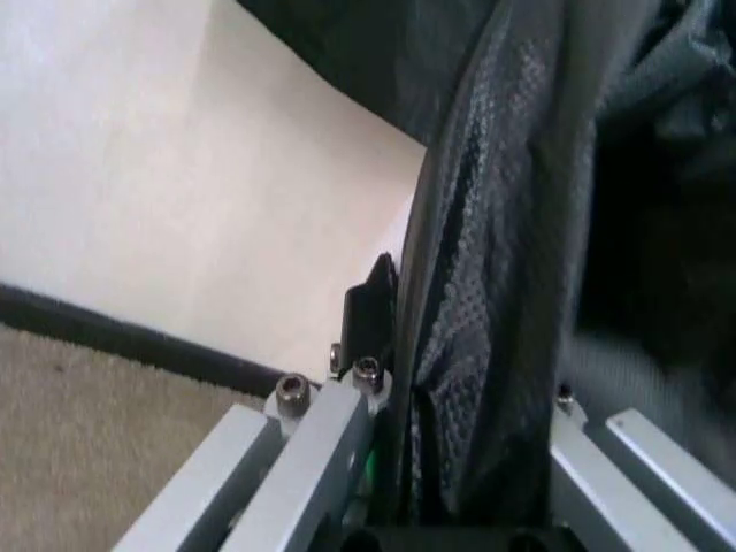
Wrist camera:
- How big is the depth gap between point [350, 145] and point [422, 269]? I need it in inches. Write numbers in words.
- twelve inches
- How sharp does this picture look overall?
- Rather soft, with some blur
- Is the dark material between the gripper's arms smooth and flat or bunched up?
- Bunched up
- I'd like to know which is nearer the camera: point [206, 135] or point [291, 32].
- point [291, 32]
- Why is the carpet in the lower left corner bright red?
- The carpet there isn't red; it's a beige-brown colour.
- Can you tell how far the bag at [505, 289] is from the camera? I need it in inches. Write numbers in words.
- three inches
